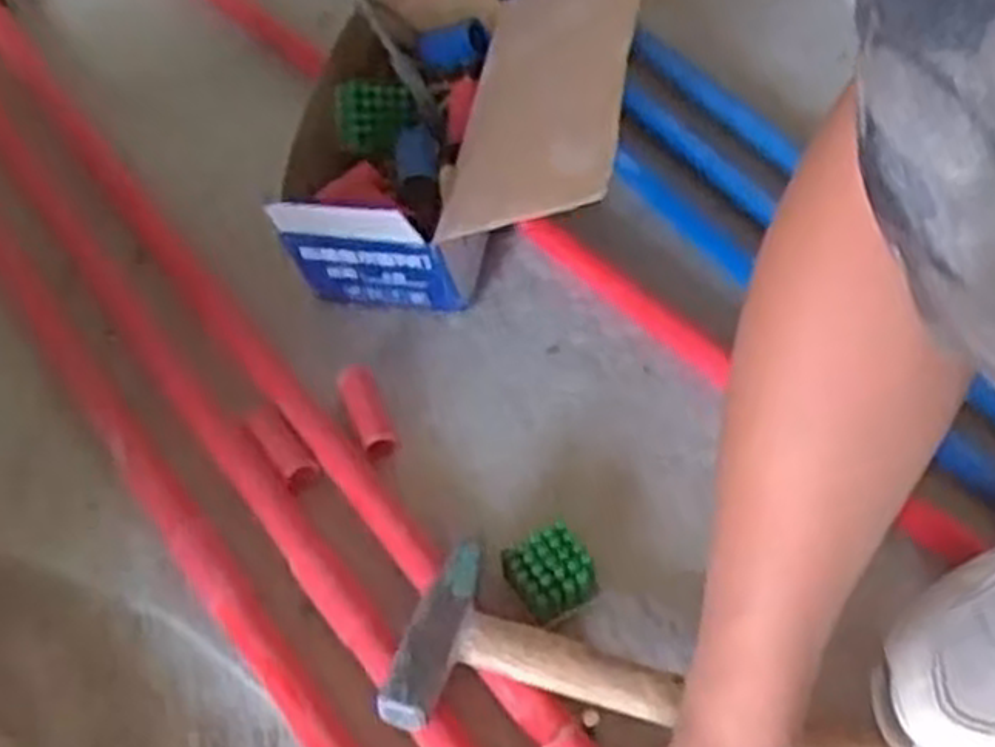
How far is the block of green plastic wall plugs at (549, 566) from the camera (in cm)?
58.9
